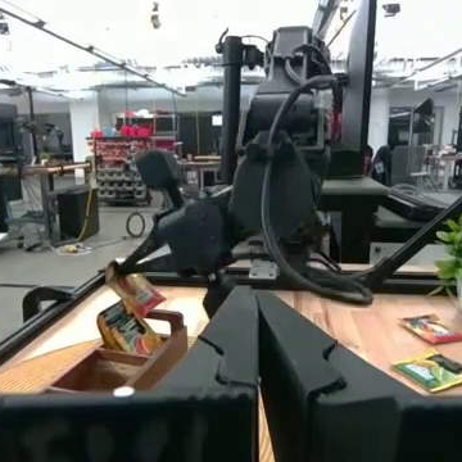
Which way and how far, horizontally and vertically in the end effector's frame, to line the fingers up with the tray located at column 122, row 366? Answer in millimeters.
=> The sideways and vertical offset from the gripper's axis to the tray located at column 122, row 366 is 122 millimeters left and 240 millimeters down.
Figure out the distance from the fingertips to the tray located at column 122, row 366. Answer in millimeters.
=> I estimate 395 millimeters.
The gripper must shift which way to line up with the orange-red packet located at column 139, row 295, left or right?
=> Looks like left.
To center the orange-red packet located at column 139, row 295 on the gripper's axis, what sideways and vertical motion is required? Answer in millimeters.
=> The gripper should go 104 millimeters left and 167 millimeters down.
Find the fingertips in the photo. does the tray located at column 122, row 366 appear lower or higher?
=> In the photo, the tray located at column 122, row 366 appears lower than the fingertips.
